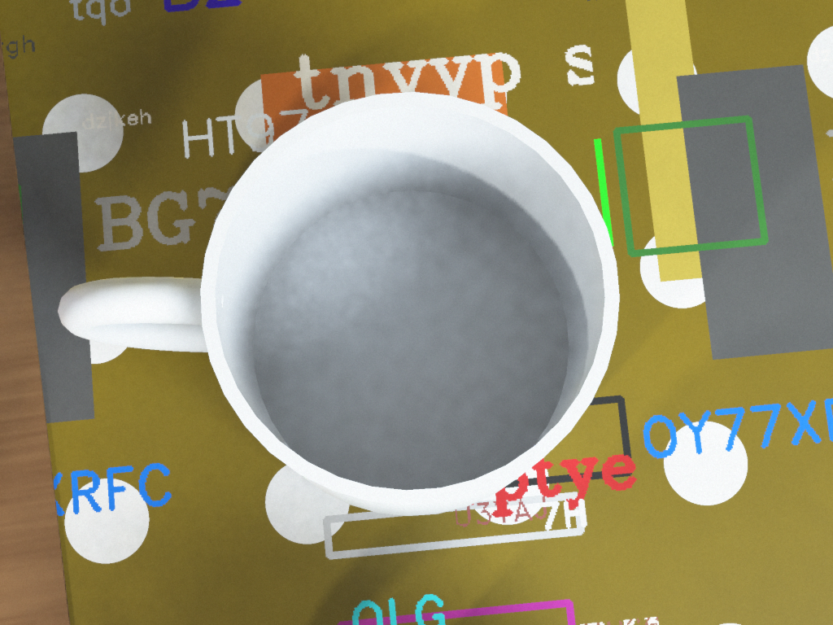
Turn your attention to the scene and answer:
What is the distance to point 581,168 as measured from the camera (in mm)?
395

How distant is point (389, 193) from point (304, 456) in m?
0.071

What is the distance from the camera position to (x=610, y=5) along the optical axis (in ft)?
1.321

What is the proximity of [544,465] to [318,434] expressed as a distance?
0.058m

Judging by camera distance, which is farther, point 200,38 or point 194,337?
point 200,38

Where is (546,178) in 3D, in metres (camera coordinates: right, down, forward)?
(0.028, -0.029, 0.326)

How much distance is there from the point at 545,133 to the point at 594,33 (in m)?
0.030

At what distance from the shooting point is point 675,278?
0.391m

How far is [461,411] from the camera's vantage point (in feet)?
1.250

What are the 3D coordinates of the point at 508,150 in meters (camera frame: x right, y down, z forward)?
(0.020, -0.035, 0.328)

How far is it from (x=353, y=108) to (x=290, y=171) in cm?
2.4

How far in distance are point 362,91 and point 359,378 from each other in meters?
0.077

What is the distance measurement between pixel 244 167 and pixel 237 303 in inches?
2.39

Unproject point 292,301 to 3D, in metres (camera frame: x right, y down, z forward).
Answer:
(-0.032, -0.003, 0.385)

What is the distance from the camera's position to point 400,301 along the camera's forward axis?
38.5cm

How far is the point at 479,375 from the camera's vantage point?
1.255 feet

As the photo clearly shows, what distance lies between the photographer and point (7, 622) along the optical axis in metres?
0.375

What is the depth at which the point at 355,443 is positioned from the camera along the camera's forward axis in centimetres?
38.0

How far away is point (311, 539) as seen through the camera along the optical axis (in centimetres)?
38.0

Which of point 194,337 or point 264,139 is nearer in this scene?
point 194,337
